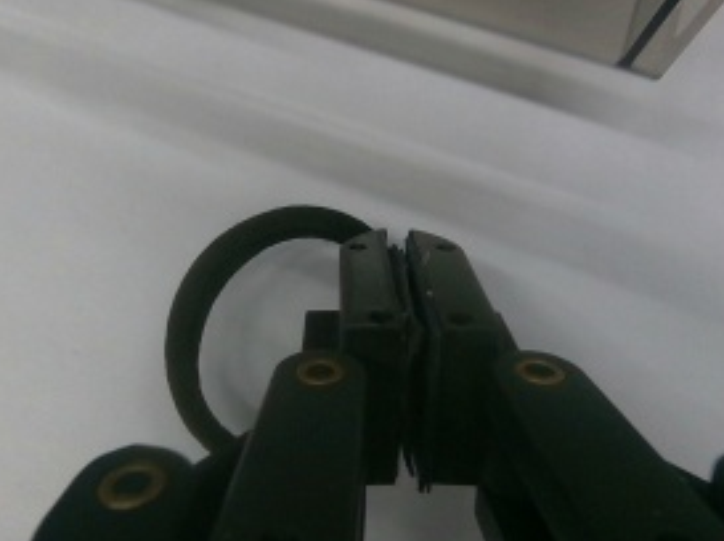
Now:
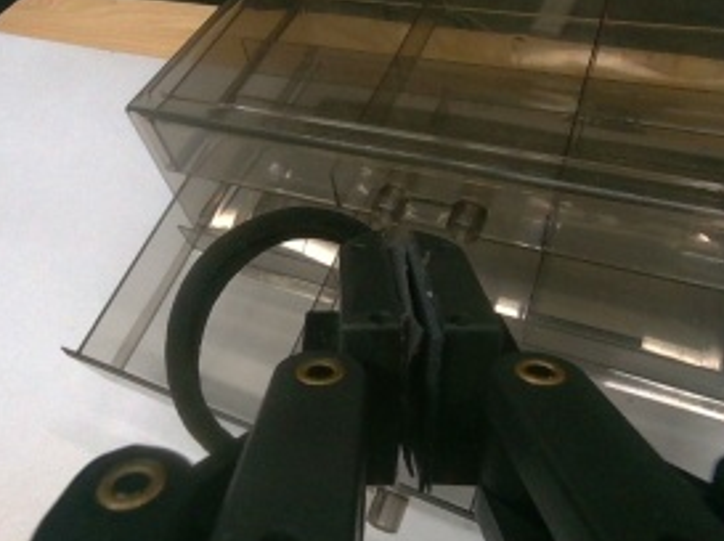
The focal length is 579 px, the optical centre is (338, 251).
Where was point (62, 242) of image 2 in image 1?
out of view
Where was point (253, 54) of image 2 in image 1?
out of view
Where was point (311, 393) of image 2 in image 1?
on the gripper
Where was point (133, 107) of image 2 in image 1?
out of view
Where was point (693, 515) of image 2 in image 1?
on the gripper
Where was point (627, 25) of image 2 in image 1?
out of view
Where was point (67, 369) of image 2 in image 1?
out of view
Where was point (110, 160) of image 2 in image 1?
out of view
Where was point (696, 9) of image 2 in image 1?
out of view
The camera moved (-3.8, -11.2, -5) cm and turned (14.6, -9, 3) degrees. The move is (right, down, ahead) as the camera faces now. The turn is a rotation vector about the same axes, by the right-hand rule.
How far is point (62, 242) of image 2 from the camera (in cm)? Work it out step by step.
In image 1: out of view, so can't triangulate
Depth: about 32.6 cm
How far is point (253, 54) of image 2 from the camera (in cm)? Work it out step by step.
In image 1: out of view, so can't triangulate
Depth: about 25.8 cm
